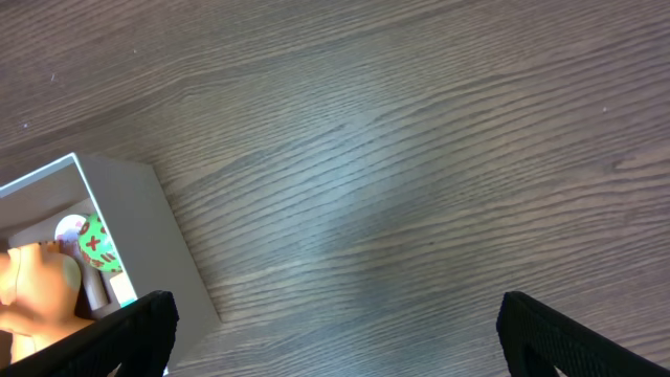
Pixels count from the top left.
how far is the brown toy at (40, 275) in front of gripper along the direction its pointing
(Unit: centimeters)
Roughly 16.9 cm
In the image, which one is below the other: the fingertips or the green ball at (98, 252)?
The fingertips
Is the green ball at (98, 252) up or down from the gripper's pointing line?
Down
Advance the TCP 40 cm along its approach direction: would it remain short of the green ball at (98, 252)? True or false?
False
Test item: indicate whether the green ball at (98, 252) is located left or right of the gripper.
Left
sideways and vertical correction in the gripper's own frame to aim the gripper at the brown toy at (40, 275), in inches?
10.4 in to the left, 5.0 in down
